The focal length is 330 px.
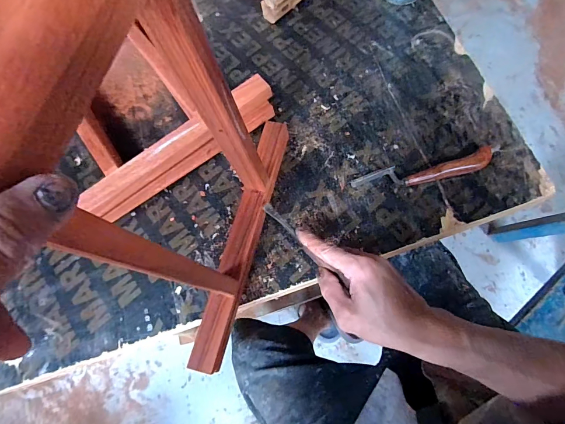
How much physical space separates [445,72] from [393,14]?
140 millimetres

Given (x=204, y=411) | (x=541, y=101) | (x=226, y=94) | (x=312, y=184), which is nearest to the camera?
(x=226, y=94)

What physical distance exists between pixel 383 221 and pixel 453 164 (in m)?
0.119

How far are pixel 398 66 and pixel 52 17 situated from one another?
0.478 metres

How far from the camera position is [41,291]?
469mm

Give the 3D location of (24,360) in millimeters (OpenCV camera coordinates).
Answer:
(-317, 183, 439)

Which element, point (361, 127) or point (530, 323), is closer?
point (361, 127)

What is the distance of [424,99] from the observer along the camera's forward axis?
0.476 meters

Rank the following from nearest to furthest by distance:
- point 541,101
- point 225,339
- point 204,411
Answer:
point 225,339 → point 204,411 → point 541,101

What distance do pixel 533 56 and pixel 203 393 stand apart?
1.678m

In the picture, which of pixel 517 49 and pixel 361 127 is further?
pixel 517 49

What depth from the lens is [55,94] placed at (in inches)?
5.30

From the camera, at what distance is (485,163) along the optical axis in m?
0.414

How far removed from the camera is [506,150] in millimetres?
427

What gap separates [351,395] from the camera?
51.6 cm

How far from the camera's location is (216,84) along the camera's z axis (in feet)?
0.829

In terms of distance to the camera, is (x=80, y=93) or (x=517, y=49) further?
(x=517, y=49)

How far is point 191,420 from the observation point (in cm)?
102.1

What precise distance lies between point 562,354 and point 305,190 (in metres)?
0.326

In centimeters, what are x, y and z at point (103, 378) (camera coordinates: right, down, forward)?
(-56.3, 53.0, 110.2)

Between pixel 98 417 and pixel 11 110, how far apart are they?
1.244 metres

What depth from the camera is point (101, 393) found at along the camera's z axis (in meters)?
1.087

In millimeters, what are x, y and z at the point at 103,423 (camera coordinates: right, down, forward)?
(-540, 644, 1058)
